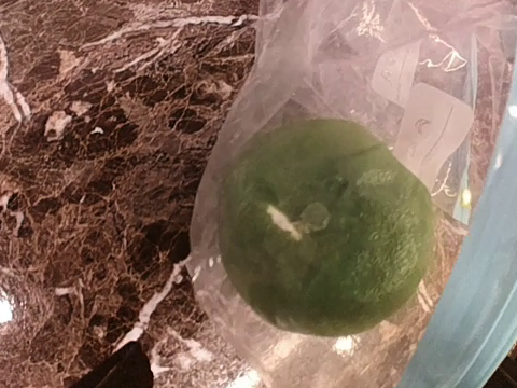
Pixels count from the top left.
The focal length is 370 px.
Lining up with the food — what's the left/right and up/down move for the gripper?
I'd say 6mm right and 31mm up.
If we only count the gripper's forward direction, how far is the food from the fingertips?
Around 25mm forward.
